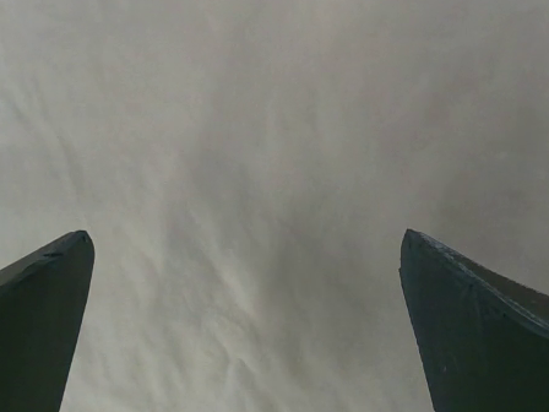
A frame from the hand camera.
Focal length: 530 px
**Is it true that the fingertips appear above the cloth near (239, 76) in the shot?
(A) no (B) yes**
A

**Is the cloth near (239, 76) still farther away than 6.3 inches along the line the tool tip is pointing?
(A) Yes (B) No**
B

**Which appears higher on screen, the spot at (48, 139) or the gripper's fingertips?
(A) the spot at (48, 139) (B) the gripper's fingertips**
A

